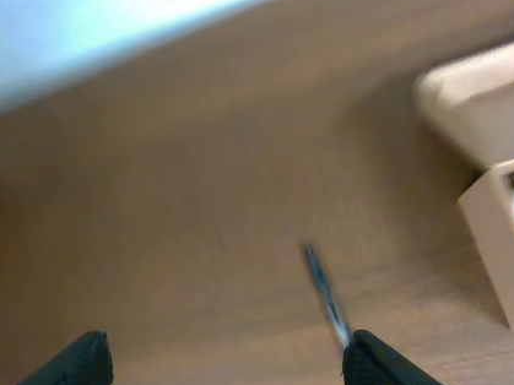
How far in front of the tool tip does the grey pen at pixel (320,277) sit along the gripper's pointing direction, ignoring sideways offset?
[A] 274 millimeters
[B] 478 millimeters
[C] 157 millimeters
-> [A] 274 millimeters
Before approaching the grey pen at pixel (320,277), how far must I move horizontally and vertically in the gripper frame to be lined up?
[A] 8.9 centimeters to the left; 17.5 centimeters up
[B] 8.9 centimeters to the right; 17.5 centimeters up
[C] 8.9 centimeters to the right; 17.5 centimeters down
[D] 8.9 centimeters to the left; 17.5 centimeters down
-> [C] 8.9 centimeters to the right; 17.5 centimeters down
